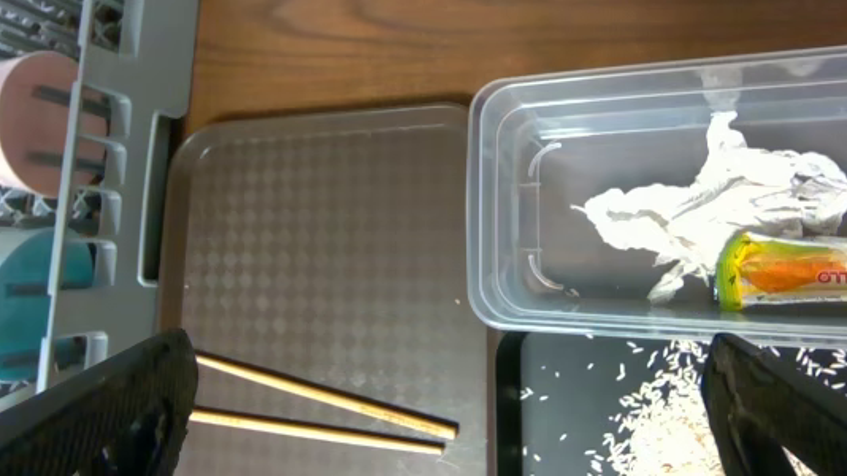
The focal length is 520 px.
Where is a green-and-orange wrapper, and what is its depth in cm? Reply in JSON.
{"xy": [776, 270], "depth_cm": 28.6}
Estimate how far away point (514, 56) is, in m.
0.387
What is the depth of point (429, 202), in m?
0.389
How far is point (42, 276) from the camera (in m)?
0.379
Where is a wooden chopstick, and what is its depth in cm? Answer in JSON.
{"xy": [276, 381], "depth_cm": 40.7}
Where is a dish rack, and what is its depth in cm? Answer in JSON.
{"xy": [100, 5], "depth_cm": 40.9}
